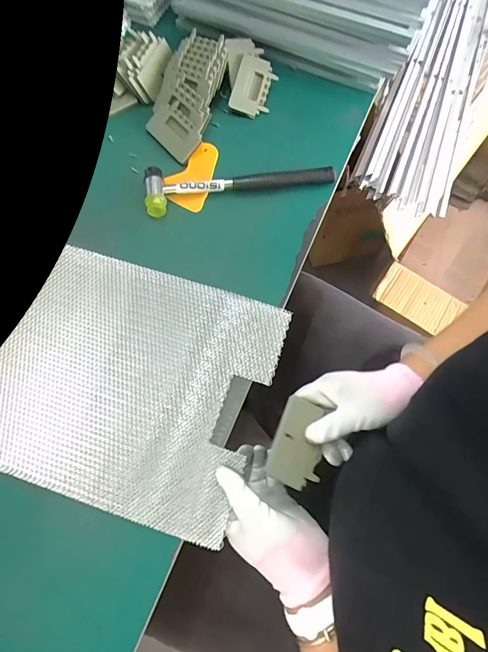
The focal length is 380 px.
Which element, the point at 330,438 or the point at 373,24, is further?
the point at 373,24

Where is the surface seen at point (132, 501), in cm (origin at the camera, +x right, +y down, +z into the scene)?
(-10.7, 16.7, 35.7)

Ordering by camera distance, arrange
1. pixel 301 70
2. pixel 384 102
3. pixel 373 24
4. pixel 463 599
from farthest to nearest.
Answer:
1. pixel 384 102
2. pixel 301 70
3. pixel 373 24
4. pixel 463 599

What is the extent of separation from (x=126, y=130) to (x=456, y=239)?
95.1 centimetres

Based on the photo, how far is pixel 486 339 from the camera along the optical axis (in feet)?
0.975

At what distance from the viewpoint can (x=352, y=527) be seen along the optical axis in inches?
10.97

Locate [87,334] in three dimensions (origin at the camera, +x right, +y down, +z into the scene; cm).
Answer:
(-17.3, 1.0, 41.6)

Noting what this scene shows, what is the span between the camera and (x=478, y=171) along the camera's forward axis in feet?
3.631

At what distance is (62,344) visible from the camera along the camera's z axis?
411mm

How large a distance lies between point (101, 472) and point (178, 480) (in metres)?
0.074

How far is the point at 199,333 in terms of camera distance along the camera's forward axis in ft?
1.377

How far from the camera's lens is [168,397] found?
1.295ft

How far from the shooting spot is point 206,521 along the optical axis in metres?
0.360

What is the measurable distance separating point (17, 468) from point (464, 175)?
4.170ft

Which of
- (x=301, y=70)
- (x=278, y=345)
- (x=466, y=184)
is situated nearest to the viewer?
(x=278, y=345)

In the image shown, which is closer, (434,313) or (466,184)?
(434,313)

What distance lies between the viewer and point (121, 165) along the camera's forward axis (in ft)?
1.632

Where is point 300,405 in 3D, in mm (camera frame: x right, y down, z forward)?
(60, 86, 403)

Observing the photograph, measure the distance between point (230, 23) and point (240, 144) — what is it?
0.533 ft

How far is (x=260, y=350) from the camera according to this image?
416mm

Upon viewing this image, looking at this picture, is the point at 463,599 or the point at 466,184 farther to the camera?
the point at 466,184

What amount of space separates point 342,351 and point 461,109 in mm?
719

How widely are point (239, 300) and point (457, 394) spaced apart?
0.236 metres
